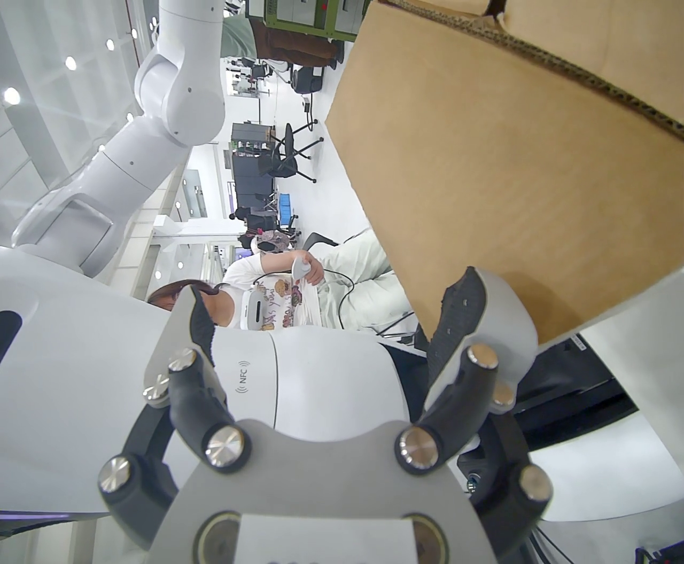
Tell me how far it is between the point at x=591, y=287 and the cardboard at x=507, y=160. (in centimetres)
6.3 centimetres

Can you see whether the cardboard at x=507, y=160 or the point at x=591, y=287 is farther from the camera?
the cardboard at x=507, y=160

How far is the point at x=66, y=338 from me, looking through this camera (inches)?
8.9 inches

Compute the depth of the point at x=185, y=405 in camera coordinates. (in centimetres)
6.6 centimetres

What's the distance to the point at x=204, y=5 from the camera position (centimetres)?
29.0 centimetres

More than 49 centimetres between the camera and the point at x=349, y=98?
nope

